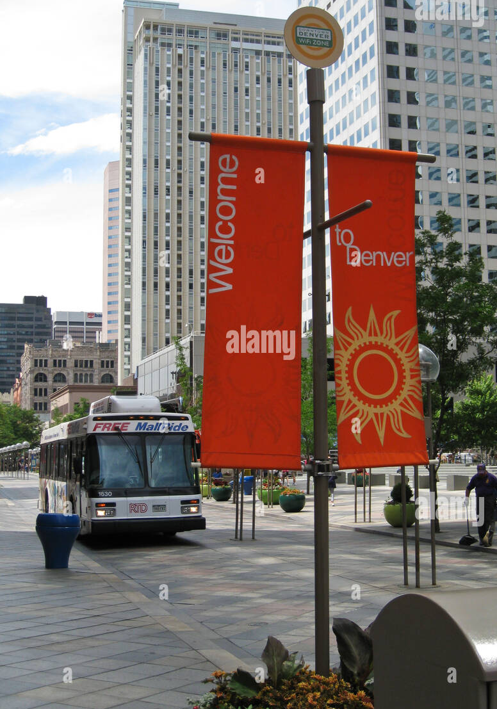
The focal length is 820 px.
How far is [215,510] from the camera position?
32207mm

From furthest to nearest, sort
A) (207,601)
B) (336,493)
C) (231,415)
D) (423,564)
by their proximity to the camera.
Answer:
1. (336,493)
2. (423,564)
3. (207,601)
4. (231,415)

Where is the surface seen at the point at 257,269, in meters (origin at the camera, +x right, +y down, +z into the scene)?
(0.06, -0.51, 4.98)

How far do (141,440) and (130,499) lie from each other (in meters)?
1.42

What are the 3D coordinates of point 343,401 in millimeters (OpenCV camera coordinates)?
(593, 295, 5103)

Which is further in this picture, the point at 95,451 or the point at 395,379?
the point at 95,451

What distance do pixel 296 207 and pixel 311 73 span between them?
36.4 inches

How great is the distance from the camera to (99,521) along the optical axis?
1741 centimetres

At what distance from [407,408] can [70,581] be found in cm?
881

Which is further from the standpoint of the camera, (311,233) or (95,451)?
(95,451)

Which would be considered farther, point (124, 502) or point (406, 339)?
point (124, 502)

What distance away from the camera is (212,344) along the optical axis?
4.93 meters

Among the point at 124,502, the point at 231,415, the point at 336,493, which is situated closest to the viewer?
the point at 231,415

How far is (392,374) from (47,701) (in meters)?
3.47

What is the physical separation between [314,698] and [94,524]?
14.2m

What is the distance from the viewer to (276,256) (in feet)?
16.5

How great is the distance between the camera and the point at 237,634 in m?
8.73

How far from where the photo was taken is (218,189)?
4968 mm

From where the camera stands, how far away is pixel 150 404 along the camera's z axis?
63.5ft

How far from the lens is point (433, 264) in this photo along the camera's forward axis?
69.7 ft

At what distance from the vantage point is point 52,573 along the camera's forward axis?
531 inches

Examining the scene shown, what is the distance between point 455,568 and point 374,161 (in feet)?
35.6

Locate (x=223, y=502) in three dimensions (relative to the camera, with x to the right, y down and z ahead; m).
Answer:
(-1.16, 6.95, 38.47)
